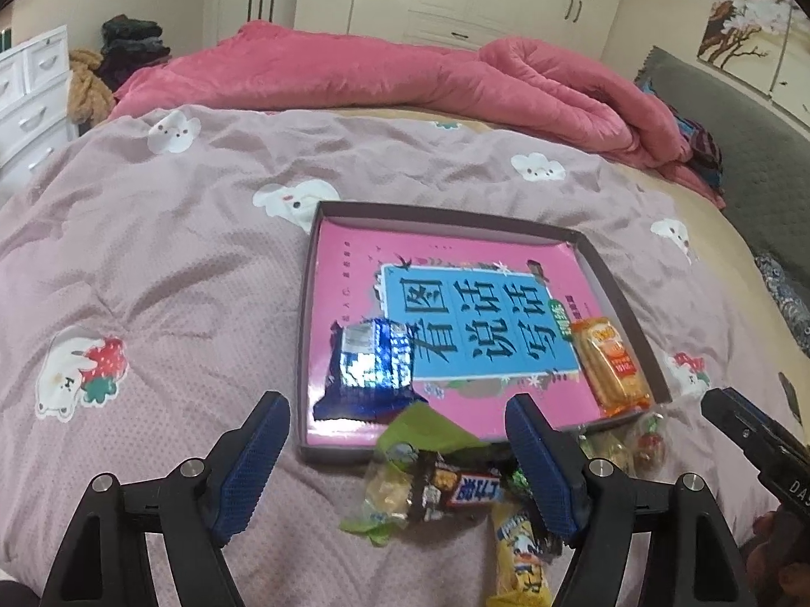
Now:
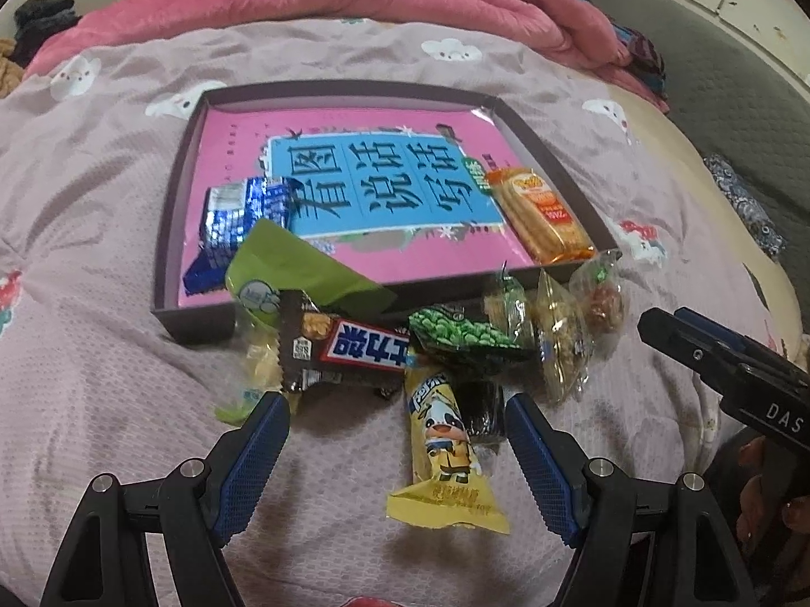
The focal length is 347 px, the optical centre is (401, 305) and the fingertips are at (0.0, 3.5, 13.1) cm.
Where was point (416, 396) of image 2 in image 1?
[504, 527]
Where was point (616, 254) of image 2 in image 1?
[667, 401]
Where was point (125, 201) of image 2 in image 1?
[241, 305]
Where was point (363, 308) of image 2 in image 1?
[471, 456]
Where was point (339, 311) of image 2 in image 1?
[454, 460]
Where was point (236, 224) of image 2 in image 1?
[369, 370]
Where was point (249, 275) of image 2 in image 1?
[398, 439]
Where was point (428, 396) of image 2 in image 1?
[516, 530]
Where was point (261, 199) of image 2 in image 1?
[389, 347]
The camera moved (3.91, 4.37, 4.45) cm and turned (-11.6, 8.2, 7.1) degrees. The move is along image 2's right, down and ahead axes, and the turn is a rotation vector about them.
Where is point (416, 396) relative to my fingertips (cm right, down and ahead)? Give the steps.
Same point in image 1: (504, 527)
Lens distortion: too large to triangulate
Depth by eye ≈ 14.0 cm
Right of the camera = (x − centre x) × depth ÷ focal length = (416 − 401) × 14.0 ÷ 347 = 0.6 cm
Down from the camera = (y − centre y) × depth ÷ focal length = (396 − 305) × 14.0 ÷ 347 = 3.7 cm
From the fingertips = (right, down, depth) − fingertips = (0.6, 3.7, 14.0) − (0.0, 3.5, 13.1) = (0.6, 0.2, 0.9) cm
Is that point where the fingertips would close? maybe
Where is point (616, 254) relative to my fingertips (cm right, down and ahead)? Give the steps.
Same point in image 1: (667, 401)
Lens distortion: too large to triangulate
Depth by eye ≈ 22.0 cm
Right of the camera ≈ 16.0 cm
Down from the camera ≈ -3.8 cm
From the fingertips = (right, down, depth) − fingertips = (16.0, -3.8, 22.0) − (0.0, 3.5, 13.1) = (16.0, -7.3, 8.9) cm
Is that point where the fingertips would close? no
